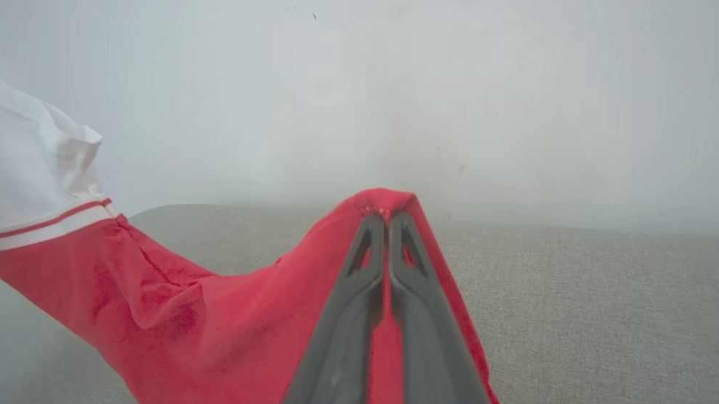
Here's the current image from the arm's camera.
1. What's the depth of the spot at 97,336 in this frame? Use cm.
24.9
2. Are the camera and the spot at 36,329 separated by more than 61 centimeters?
No
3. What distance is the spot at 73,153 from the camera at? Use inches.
9.9
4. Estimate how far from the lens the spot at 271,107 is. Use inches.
24.9
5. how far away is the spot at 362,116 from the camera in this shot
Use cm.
56.6
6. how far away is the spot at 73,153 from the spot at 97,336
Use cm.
12.3
